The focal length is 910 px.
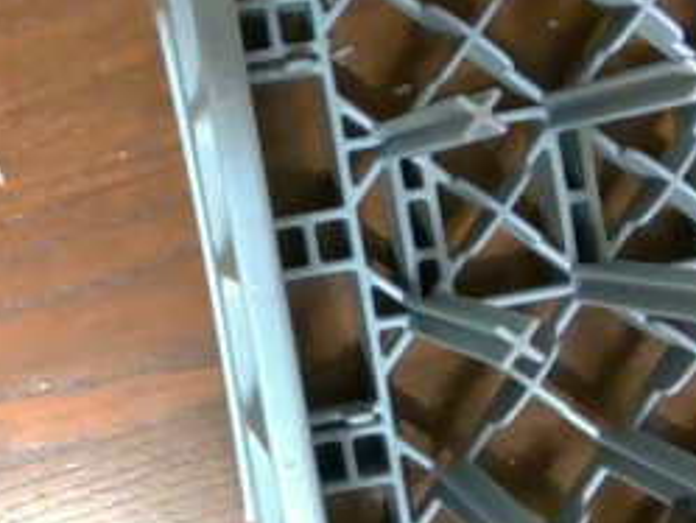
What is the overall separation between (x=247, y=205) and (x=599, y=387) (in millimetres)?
165

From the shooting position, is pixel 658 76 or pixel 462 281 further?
pixel 462 281

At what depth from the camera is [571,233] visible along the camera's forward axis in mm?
293

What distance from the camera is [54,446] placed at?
28.3 centimetres

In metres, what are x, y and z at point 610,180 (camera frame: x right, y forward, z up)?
(0.080, 0.300, 0.025)

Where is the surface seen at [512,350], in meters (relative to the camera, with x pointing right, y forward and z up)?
(0.036, 0.216, -0.020)

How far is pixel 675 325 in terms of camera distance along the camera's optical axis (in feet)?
0.986

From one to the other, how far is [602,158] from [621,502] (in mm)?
112

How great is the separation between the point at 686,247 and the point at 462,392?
0.083m

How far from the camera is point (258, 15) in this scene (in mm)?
277

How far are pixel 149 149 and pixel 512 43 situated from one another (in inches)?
4.72

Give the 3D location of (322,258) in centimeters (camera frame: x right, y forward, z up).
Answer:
(-0.9, 28.2, 0.1)

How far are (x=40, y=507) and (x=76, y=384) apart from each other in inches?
1.66

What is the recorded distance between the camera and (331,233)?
28.4 centimetres

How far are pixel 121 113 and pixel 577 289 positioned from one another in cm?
15.1

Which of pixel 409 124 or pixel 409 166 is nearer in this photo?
pixel 409 124

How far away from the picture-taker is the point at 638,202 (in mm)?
298

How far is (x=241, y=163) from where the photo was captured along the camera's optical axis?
190mm

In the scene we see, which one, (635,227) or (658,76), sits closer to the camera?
(658,76)

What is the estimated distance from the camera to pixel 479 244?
0.287 meters

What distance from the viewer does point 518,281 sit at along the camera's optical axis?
0.297 m
